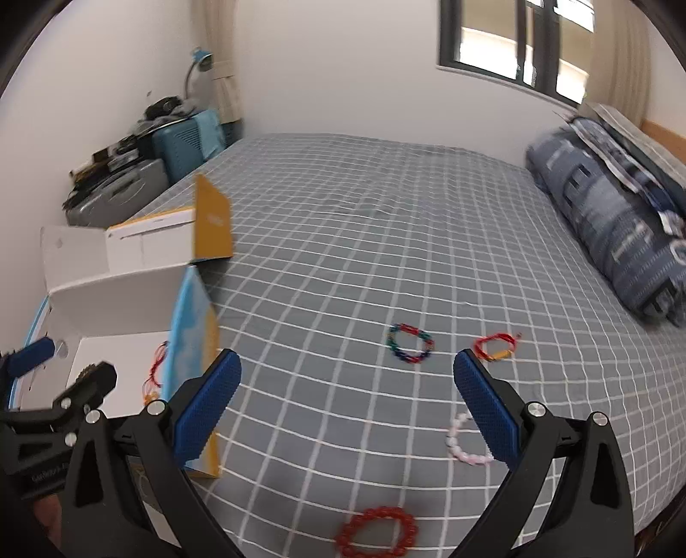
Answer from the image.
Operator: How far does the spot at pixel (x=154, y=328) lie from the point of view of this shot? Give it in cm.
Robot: 32.6 cm
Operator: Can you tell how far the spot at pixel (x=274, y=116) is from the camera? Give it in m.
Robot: 1.083 m
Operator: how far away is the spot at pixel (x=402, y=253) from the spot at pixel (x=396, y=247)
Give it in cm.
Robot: 2.1 cm
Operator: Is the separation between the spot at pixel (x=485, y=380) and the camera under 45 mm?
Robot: no
